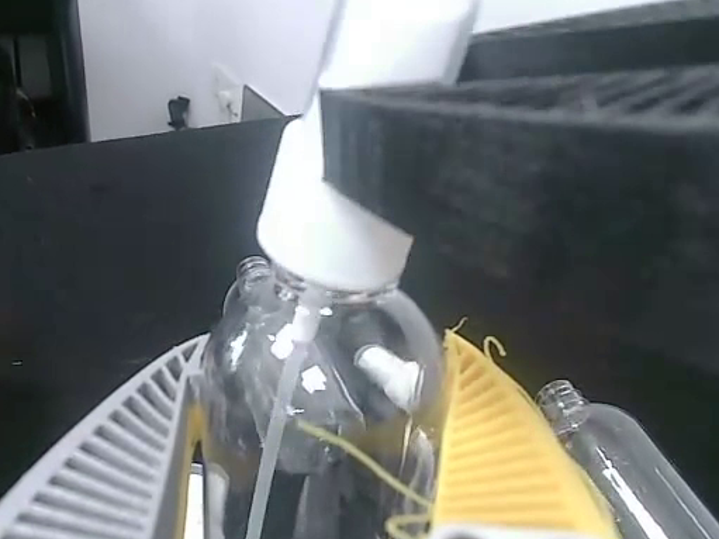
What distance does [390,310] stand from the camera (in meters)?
0.108

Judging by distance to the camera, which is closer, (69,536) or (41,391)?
(69,536)

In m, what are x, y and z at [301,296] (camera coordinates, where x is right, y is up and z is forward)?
(-0.009, -0.004, 0.104)

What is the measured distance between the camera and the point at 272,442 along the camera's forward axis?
3.96 inches

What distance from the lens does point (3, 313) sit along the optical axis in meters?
0.332

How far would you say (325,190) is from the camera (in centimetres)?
9.9

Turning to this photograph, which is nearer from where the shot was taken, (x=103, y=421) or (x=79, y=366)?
(x=103, y=421)

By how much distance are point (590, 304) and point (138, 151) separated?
50.7 cm

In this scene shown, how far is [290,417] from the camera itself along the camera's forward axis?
9.9cm

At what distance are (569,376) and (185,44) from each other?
1.402 m

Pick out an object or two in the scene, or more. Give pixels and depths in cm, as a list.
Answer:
- held bottle (314,422): 9.9 cm

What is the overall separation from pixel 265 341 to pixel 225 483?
2.6cm

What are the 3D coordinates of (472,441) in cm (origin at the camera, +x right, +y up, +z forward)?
(1.7, -2.6, 9.8)

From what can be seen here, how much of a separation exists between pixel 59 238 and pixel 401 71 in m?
0.363

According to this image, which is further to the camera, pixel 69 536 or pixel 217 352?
pixel 217 352

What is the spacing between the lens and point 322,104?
98 millimetres

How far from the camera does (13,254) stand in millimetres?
378

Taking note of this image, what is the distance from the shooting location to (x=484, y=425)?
0.101 metres
